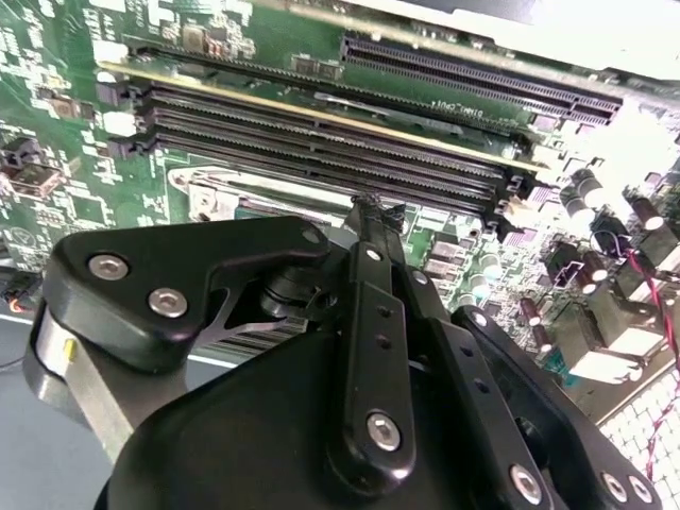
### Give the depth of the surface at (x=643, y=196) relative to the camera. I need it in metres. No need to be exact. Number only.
0.16

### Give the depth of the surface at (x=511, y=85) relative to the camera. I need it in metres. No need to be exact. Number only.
0.13

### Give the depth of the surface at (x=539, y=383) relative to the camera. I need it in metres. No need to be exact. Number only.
0.10

